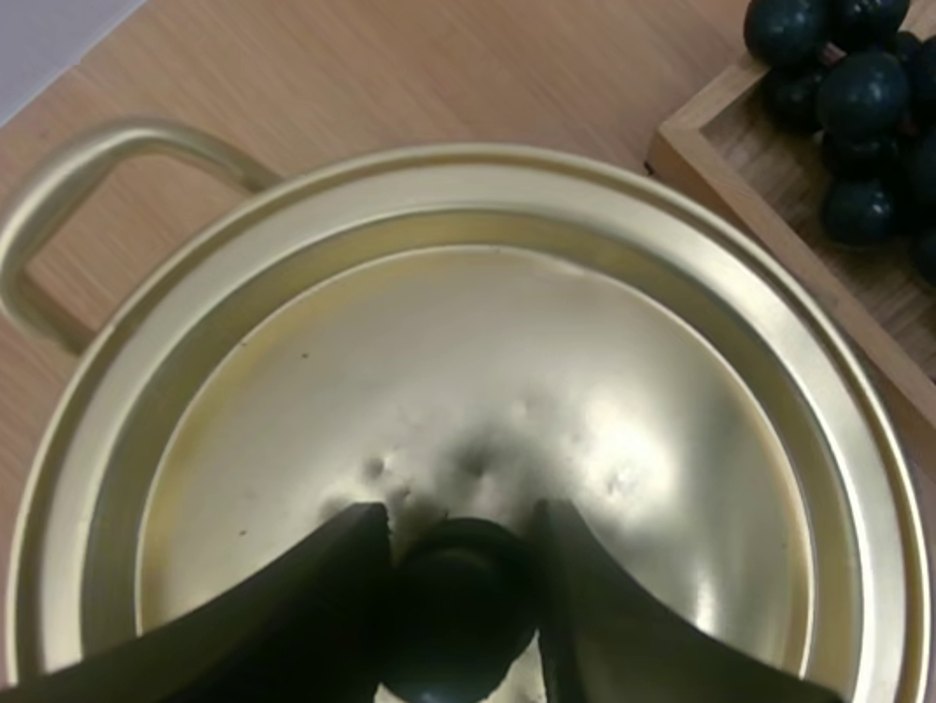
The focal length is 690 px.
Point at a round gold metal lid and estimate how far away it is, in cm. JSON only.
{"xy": [453, 330], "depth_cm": 13.5}
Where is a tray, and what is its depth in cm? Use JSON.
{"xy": [924, 339], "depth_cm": 19.1}
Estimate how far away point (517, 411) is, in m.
0.133
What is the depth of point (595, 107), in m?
0.210
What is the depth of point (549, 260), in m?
0.136
